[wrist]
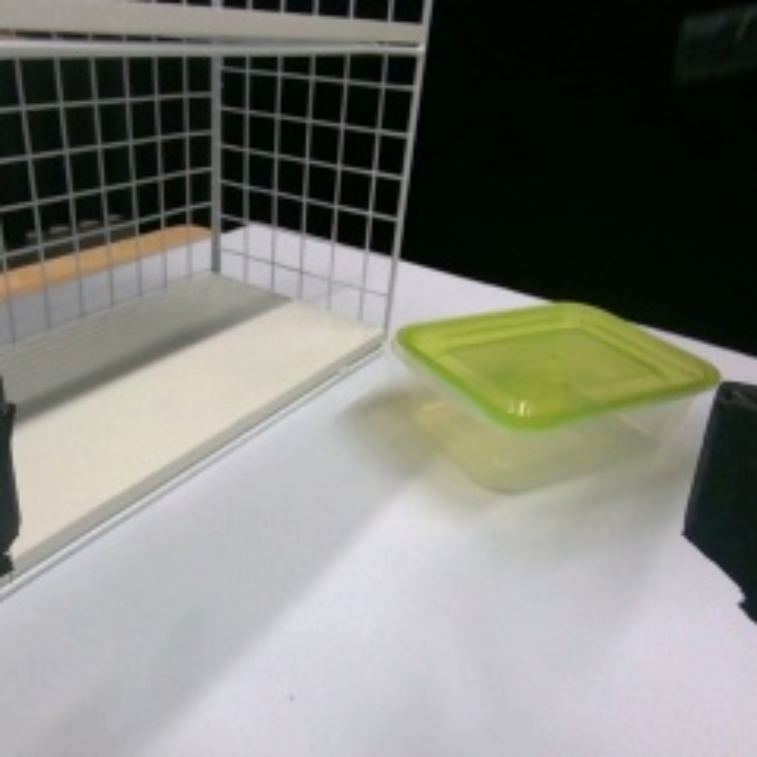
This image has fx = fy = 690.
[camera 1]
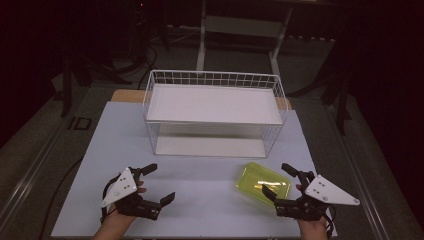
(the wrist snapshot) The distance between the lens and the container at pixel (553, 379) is 34.4 centimetres.
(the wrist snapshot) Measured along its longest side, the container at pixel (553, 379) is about 16.1 centimetres.
